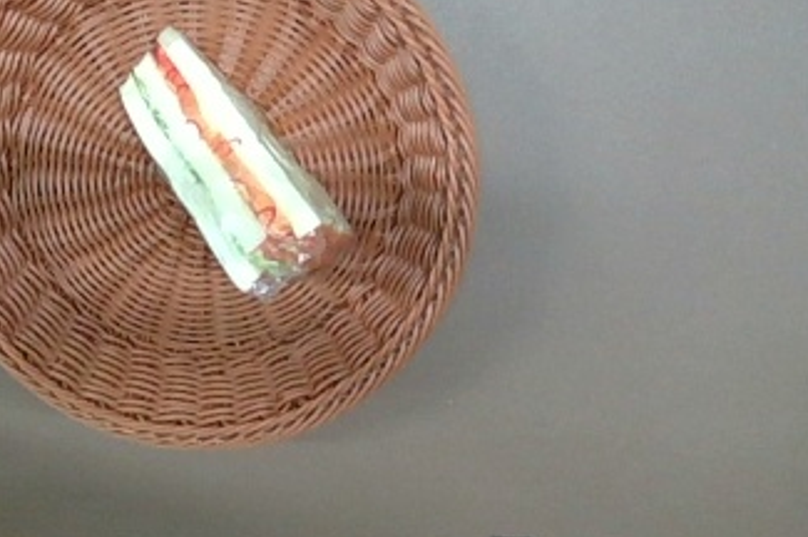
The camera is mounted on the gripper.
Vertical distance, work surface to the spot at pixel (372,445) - 0.0 in
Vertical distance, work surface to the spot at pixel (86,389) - 1.8 in
